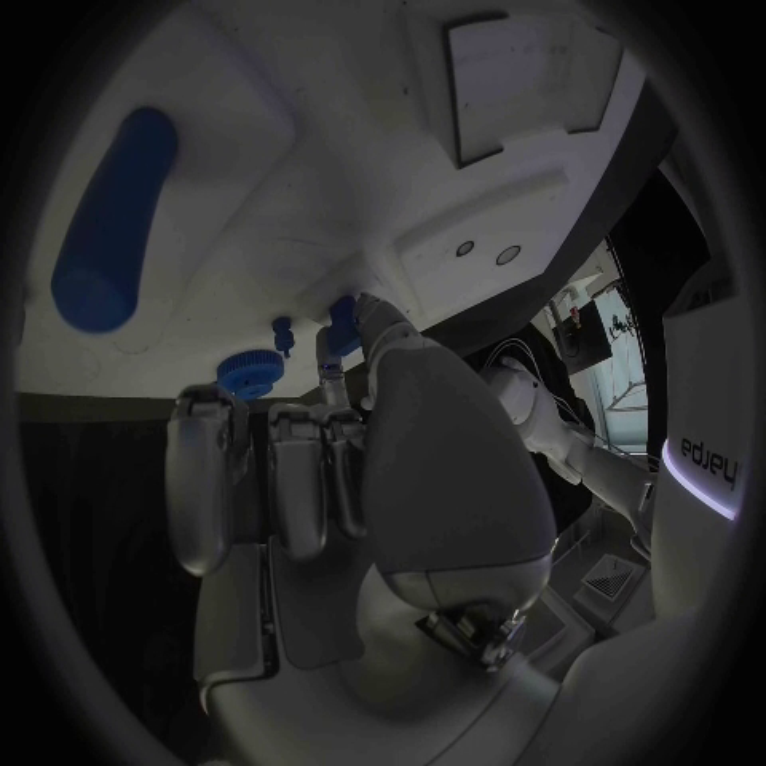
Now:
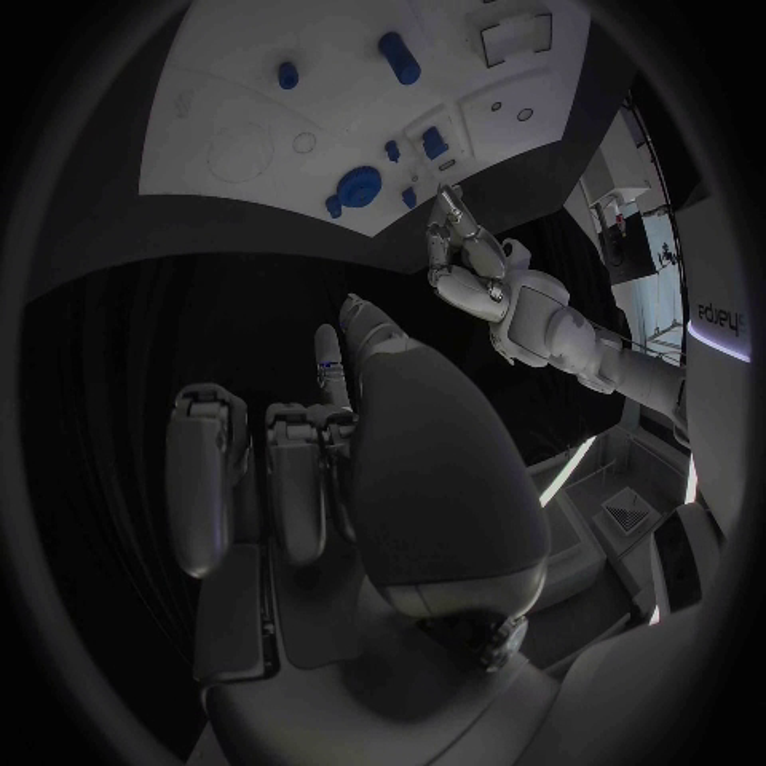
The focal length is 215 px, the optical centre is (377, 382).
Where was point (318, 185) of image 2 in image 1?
[189, 375]
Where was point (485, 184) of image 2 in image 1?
[441, 332]
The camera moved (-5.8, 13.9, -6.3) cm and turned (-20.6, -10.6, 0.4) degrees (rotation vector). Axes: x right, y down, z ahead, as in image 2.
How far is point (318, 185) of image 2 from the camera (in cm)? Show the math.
Same point in image 1: (189, 375)
Lens distortion: too large to triangulate
Depth ≈ 22.0 cm
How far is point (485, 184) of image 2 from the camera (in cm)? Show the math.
Same point in image 1: (441, 332)
Lens distortion: too large to triangulate
Depth ≈ 31.1 cm
